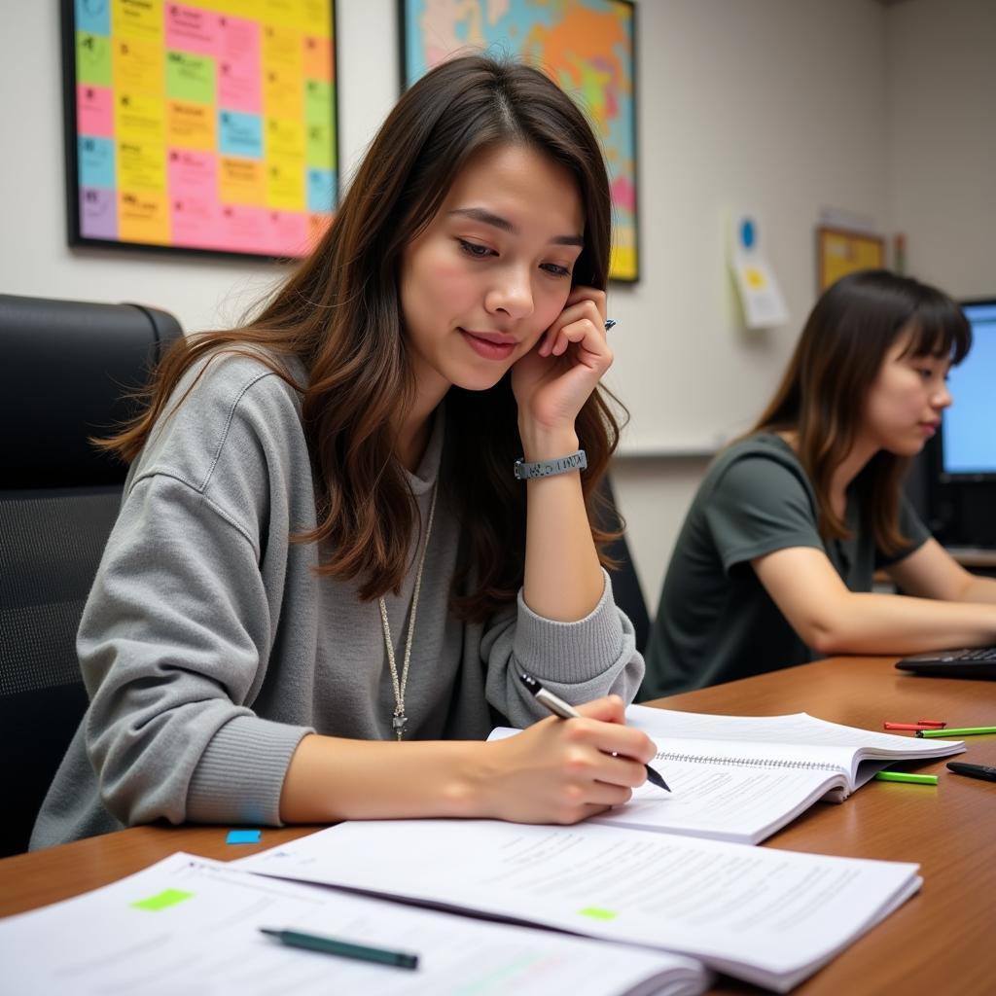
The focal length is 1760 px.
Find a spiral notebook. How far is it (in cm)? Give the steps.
Pixel: (754, 769)
Edge pixels: (491, 737), (961, 749)
Size in the image = √((961 - 491)² + (749 - 737)²) = 470 px
Real size ≈ 30.0 cm
Depth = focal length × real size / size in the image = 1760 × 30.0 / 470 = 112.3 cm
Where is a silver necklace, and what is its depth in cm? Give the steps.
Pixel: (411, 628)
Edge pixels: (396, 736), (438, 478)
Size in the image = √((438 - 396)² + (736 - 478)²) = 261 px
Real size ≈ 19.8 cm
Depth = focal length × real size / size in the image = 1760 × 19.8 / 261 = 133.5 cm
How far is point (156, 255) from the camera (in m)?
1.947
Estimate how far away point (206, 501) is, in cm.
112.9
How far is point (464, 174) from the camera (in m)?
1.256
